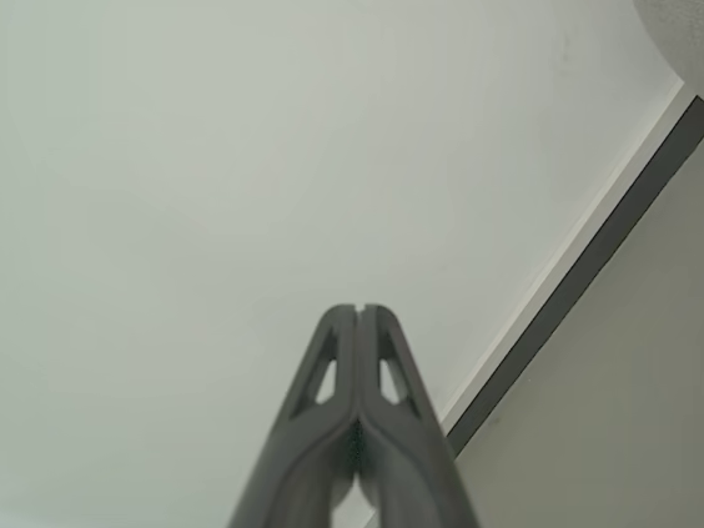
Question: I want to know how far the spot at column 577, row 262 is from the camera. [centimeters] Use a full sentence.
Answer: From the lens, the spot at column 577, row 262 is about 78.4 cm away.

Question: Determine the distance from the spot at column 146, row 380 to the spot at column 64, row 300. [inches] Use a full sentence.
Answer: A straight line from the spot at column 146, row 380 to the spot at column 64, row 300 would be 6.2 in long.

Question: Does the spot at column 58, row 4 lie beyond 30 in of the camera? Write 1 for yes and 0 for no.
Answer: 0

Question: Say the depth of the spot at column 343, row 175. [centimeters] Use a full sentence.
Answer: The spot at column 343, row 175 appears at a camera distance of 71.4 cm.

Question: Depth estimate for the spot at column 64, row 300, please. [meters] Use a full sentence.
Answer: The distance between the lens and the spot at column 64, row 300 is 0.779 m.

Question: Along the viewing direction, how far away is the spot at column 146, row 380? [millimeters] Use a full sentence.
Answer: The depth of the spot at column 146, row 380 is 854 mm.

